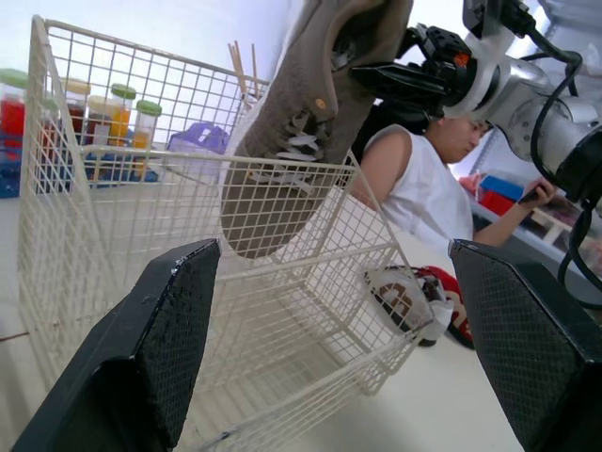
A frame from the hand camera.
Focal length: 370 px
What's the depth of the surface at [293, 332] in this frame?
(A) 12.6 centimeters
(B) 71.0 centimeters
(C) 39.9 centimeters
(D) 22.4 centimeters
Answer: C
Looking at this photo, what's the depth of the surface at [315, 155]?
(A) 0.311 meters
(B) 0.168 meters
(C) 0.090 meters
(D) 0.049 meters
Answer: A
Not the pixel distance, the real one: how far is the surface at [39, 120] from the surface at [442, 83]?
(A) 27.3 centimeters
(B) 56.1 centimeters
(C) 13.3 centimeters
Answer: A
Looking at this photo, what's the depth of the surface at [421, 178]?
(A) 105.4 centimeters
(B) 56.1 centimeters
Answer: A
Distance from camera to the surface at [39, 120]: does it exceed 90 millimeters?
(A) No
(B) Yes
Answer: B
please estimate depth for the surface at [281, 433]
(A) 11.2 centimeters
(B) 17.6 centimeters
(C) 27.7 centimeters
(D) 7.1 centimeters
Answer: C
